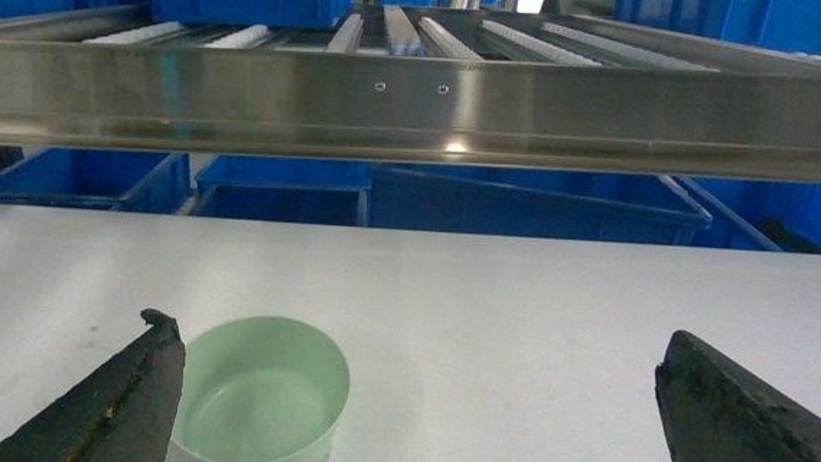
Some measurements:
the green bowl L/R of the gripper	left
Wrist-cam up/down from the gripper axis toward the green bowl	down
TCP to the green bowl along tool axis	8.8 in
